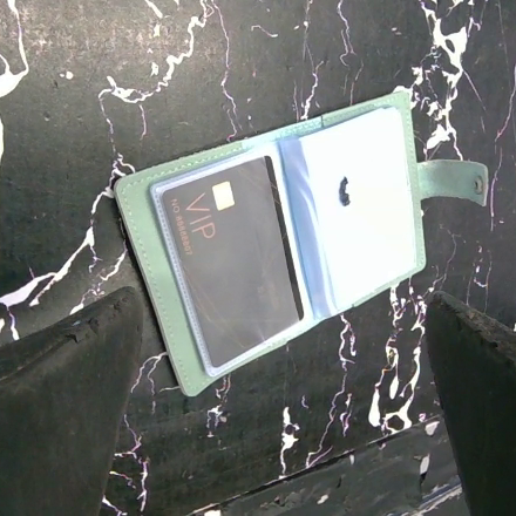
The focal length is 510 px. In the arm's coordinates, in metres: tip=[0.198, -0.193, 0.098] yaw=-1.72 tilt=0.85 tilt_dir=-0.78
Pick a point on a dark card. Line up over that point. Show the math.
Dark card: at (230, 260)
Going straight down, the gripper lands at: (182, 247)
Gap right in the image ≈ 0.022 m
Gap up in the image ≈ -0.009 m
Image right, in the arm's axes = (cos(yaw), sin(yaw)) = (cos(-1.72), sin(-1.72)) = (-0.149, -0.989)
Image up, in the arm's axes = (-sin(yaw), cos(yaw)) = (0.989, -0.149)
Move = gap right × image right + gap up × image up = 0.022 × (-0.149, -0.989) + (-0.009) × (0.989, -0.149) = (-0.012, -0.020) m
Goal = tip + move = (0.198, -0.193) + (-0.012, -0.020) = (0.186, -0.213) m
Length of the move = √((-0.012)² + (-0.020)²) = 0.023 m
Lined up before the move (within 0.02 m)? 0.023 ≥ 0.02, so no
